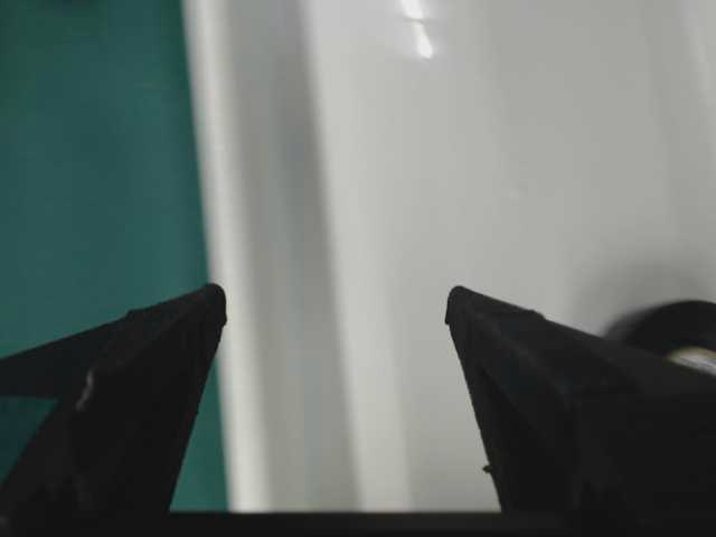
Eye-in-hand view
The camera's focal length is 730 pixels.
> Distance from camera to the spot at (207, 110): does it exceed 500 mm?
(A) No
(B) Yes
A
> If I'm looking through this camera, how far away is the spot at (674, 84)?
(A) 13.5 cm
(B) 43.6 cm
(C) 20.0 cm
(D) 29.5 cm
D
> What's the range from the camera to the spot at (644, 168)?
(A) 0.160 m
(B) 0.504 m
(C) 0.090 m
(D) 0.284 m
D
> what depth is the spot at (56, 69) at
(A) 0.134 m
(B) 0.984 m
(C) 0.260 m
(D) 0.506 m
C
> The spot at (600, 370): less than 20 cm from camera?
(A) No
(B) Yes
B
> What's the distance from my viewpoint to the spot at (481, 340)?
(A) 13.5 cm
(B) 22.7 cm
A
